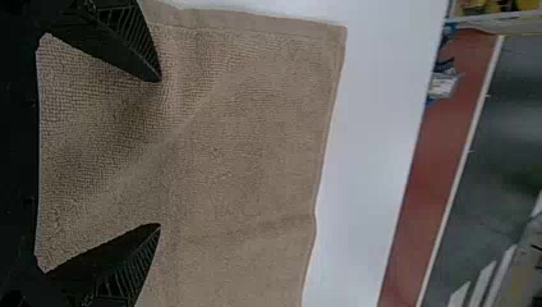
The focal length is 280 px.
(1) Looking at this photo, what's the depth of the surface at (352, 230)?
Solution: Approximately 0.38 m
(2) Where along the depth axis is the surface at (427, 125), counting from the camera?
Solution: Approximately 2.03 m
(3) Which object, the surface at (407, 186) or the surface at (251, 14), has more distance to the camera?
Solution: The surface at (407, 186)
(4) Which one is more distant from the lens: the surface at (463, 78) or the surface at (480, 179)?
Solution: The surface at (480, 179)
